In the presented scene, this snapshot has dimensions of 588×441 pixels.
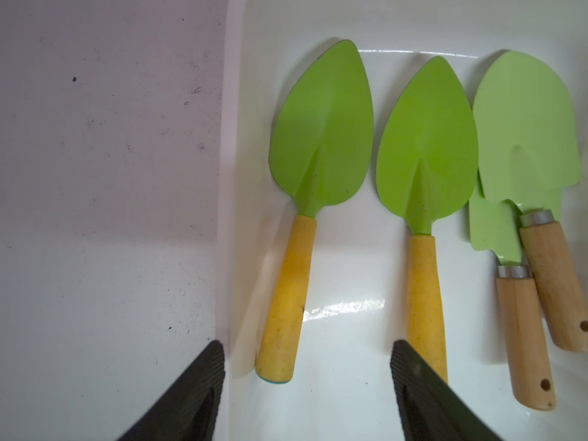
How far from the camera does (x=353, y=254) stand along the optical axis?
180 mm

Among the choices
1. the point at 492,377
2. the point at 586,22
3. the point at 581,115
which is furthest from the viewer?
the point at 492,377

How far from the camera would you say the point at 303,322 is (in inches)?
7.30

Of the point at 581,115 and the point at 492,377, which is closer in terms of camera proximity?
the point at 581,115

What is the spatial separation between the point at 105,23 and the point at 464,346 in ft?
1.136

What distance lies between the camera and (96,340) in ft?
0.649

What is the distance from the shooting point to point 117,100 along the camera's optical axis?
18.4 cm

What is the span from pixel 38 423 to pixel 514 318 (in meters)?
0.364

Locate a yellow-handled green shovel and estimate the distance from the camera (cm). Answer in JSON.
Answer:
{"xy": [306, 221], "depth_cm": 16.5}

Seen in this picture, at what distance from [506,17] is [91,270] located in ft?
1.067

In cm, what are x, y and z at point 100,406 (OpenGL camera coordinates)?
(-15.0, -13.6, -20.1)

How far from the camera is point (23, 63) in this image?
18.4cm

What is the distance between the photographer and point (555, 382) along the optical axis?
17.2 centimetres

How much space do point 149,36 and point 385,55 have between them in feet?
0.552

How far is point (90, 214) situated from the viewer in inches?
7.51

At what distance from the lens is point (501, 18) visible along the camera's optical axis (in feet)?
0.470

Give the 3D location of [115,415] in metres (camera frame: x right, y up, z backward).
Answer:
(-0.139, -0.143, -0.202)
